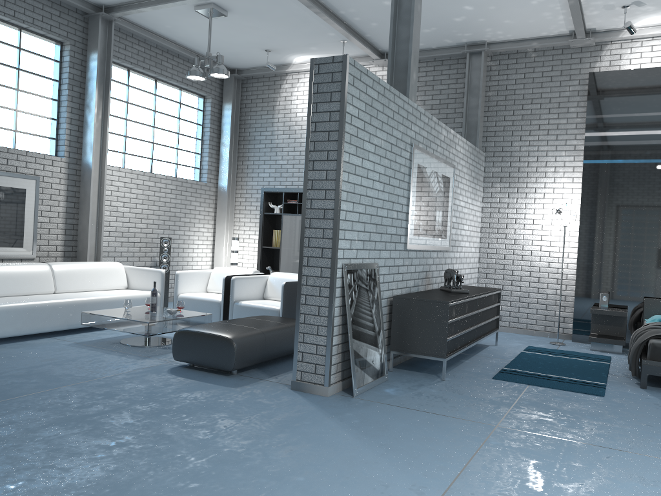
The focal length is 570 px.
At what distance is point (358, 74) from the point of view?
4351 millimetres

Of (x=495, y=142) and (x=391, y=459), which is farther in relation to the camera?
(x=495, y=142)

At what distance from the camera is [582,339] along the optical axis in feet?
24.3

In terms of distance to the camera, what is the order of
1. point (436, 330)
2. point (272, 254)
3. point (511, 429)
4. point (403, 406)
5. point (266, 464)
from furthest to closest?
point (272, 254)
point (436, 330)
point (403, 406)
point (511, 429)
point (266, 464)

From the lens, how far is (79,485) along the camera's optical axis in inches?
99.6

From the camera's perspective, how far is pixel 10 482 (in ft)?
8.30

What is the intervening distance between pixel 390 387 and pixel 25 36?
6.11 metres

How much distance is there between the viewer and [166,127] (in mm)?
9186

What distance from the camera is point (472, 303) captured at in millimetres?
5726

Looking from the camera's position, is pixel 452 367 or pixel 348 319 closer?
pixel 348 319

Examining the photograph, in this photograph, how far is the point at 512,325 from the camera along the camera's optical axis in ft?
26.1

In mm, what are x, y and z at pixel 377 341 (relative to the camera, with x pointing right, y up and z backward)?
(384, -766, -4700)

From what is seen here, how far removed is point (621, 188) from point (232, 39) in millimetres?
5745

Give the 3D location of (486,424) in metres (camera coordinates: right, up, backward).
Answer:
(1.02, -1.16, -3.75)

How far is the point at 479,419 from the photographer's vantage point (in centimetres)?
385

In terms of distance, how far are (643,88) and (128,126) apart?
7032 millimetres

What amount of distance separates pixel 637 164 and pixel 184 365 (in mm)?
5904

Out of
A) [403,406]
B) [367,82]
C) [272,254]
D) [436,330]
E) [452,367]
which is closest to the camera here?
[403,406]

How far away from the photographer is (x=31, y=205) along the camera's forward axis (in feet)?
22.9

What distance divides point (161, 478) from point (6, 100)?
593 cm

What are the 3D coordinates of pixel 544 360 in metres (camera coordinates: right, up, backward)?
(2.26, -1.18, -6.04)

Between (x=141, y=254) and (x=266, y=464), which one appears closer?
(x=266, y=464)

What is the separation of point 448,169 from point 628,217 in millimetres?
2529
